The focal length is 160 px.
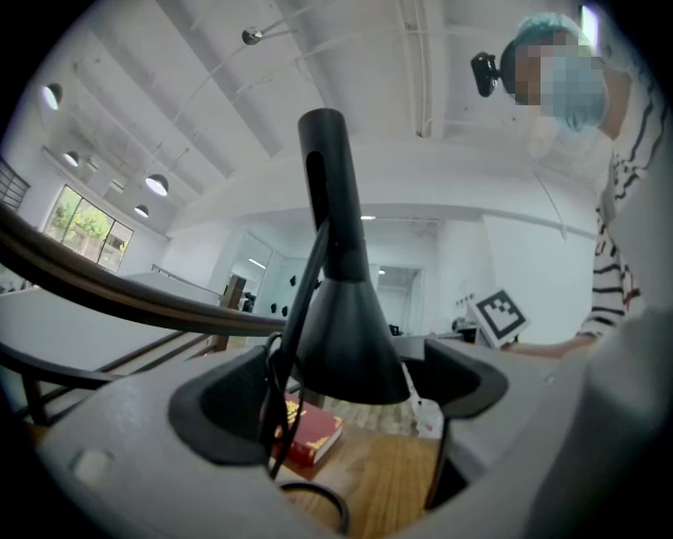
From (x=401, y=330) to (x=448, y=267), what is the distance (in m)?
2.42

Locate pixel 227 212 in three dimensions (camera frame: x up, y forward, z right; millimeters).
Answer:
(1052, 2618, -2238)

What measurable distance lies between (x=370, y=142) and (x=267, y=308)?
4.18m

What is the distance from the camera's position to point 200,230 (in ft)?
10.65

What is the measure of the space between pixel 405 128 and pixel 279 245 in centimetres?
388.6

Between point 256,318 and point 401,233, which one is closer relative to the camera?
point 256,318

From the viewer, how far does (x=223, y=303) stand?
1.73 metres

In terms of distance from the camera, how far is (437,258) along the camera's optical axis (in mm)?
3299

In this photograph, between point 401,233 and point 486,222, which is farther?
point 401,233

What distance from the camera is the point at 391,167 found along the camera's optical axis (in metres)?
1.75

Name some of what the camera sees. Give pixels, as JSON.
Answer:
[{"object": "black cord", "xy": [339, 501]}]

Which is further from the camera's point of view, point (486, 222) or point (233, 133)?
point (233, 133)

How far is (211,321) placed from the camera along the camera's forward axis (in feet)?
1.17

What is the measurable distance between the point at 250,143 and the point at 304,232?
256.5cm

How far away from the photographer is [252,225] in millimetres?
3413

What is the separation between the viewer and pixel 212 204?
3119 millimetres

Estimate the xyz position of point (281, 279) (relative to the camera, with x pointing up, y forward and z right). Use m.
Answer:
(-0.369, 4.158, -1.668)

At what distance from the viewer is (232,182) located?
323.8cm
